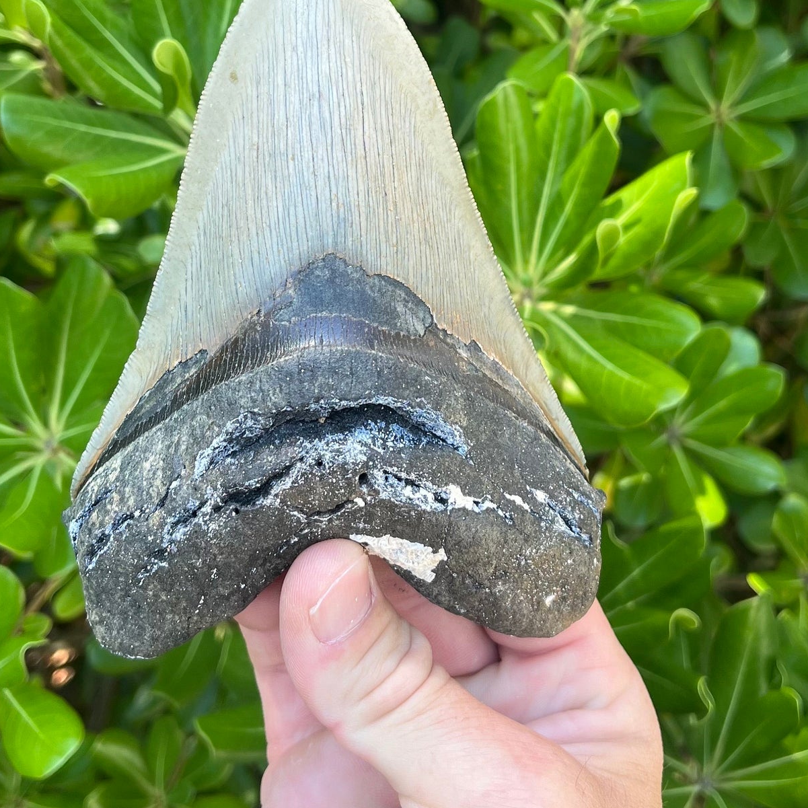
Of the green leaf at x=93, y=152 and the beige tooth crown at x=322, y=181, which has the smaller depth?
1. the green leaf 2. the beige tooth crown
2. the beige tooth crown

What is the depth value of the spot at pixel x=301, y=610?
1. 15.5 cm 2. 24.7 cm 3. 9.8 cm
2. 24.7 cm

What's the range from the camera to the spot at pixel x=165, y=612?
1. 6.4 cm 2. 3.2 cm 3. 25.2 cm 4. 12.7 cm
3. 25.2 cm

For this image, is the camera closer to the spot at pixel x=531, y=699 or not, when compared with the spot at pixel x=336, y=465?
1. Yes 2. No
2. No

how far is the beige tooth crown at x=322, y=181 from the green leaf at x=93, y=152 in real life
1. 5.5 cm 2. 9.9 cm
2. 9.9 cm

